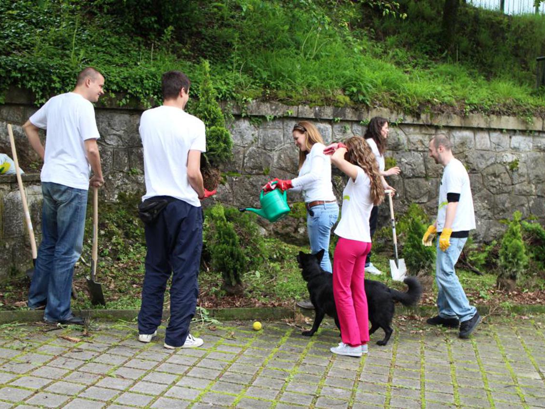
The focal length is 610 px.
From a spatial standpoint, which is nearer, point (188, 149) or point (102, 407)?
point (102, 407)

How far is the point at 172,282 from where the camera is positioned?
187 inches

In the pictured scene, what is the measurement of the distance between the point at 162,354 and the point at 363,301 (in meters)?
1.66

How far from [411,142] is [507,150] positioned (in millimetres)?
1913

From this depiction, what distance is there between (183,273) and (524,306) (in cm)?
395

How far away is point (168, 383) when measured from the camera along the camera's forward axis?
4.06m

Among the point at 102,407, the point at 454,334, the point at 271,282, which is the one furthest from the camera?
the point at 271,282

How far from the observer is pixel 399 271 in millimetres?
7579

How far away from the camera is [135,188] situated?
26.3ft

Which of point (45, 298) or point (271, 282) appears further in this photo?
point (271, 282)

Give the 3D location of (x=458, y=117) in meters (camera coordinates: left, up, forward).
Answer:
(-2.95, 1.37, 9.69)

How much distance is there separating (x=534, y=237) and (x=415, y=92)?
281 cm

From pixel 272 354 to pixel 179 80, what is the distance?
2.28 metres

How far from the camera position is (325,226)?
6021 millimetres

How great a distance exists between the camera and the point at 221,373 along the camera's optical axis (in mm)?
4340

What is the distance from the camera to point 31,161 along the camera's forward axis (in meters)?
7.63

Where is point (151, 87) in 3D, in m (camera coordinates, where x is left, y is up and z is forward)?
(1.58, 1.54, 7.95)

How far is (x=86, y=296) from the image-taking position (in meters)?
5.91

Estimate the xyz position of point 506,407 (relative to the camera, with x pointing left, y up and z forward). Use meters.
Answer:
(-1.56, -1.35, 4.07)

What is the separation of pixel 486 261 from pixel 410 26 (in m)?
5.91

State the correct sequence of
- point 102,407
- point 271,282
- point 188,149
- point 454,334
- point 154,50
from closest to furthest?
point 102,407 < point 188,149 < point 454,334 < point 271,282 < point 154,50

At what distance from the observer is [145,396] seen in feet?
12.6
